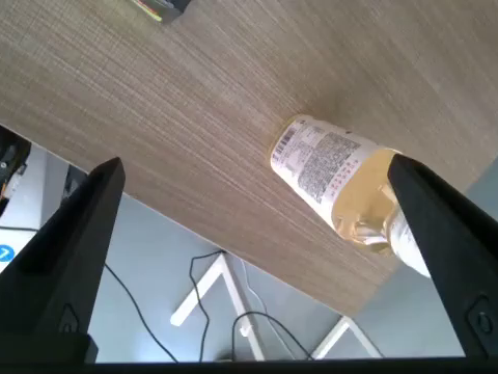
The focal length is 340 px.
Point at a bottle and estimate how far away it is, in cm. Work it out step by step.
Location: (329, 162)
Endpoints: (340, 236), (378, 146)
Span in pixels = √((378 - 340)² + (236 - 146)²) = 98 px
True span ≈ 6.0 cm
Depth = focal length · true span / span in pixels = 340 · 6.0 / 98 = 20.8 cm
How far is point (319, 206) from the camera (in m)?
0.234
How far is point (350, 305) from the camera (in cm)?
43.1
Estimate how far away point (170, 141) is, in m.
0.297
